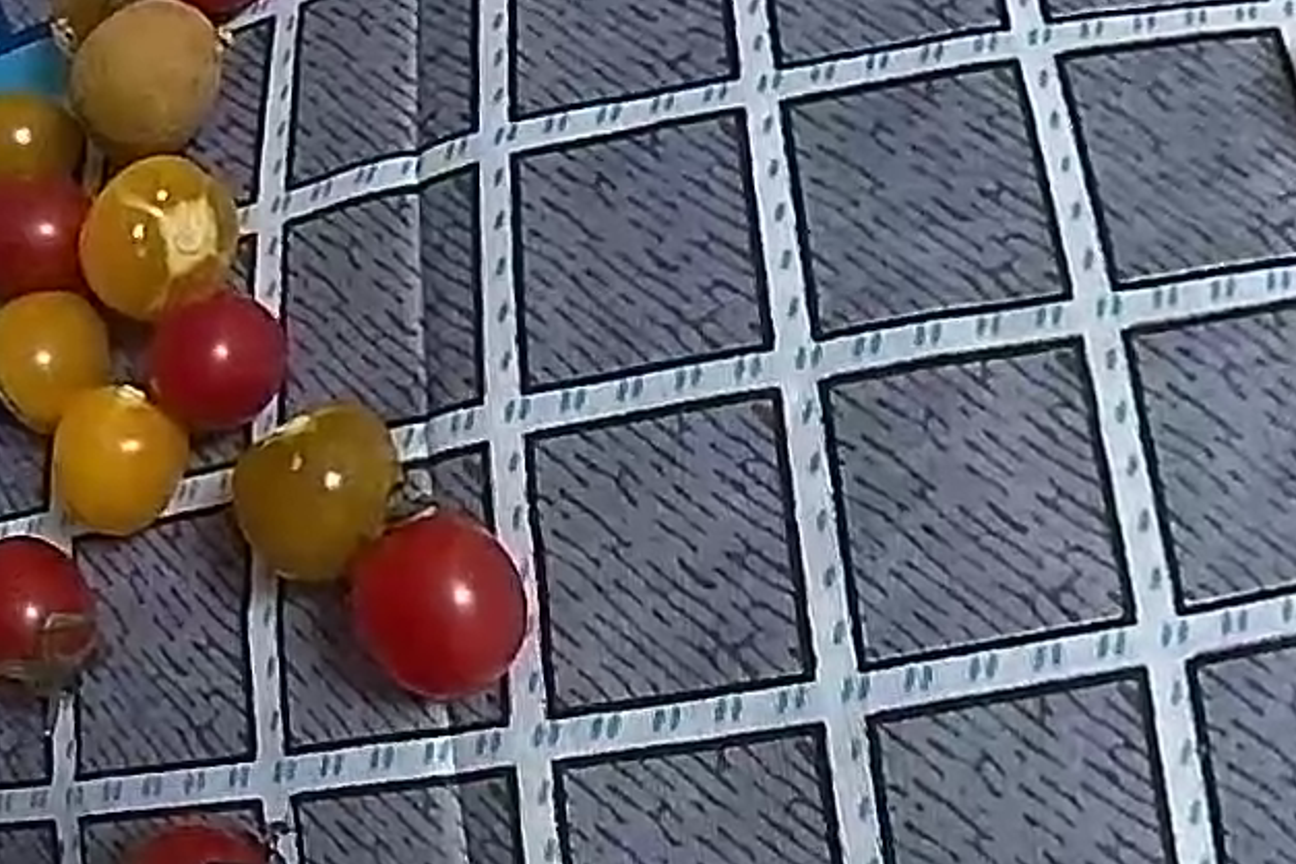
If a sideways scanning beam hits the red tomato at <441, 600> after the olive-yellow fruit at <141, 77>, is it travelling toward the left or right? right
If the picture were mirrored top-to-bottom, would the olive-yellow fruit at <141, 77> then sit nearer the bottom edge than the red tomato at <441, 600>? yes
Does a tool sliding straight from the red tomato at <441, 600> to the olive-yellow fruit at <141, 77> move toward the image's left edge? yes
